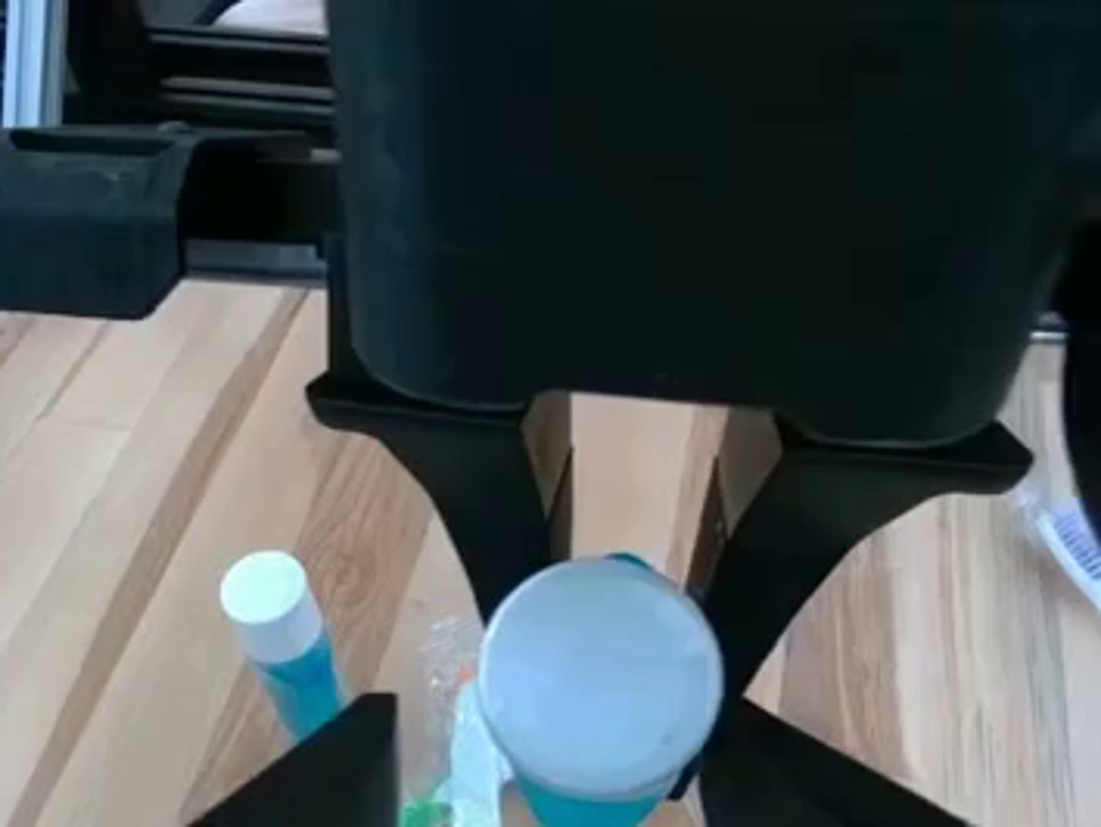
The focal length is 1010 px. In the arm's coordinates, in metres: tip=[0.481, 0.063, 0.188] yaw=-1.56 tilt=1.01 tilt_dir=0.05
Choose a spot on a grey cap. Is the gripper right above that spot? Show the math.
Grey cap: at (601, 673)
Where the gripper would land: (554, 734)
Error right in the picture ≈ 0.004 m
Error up in the picture ≈ -0.002 m
Picture right, in the arm's axes = (cos(yaw), sin(yaw)) = (cos(-1.56), sin(-1.56)) = (0.011, -1.000)
Picture up, in the arm's axes = (-sin(yaw), cos(yaw)) = (1.000, 0.011)
Move = error right × picture right + error up × picture up = 0.004 × (0.011, -1.000) + (-0.002) × (1.000, 0.011) = (-0.002, -0.004) m
Goal = tip + move = (0.481, 0.063) + (-0.002, -0.004) = (0.479, 0.059) m
Length of the move = √((-0.002)² + (-0.004)²) = 0.004 m
Lined up (within 0.02 m)? 0.004 < 0.02, so yes
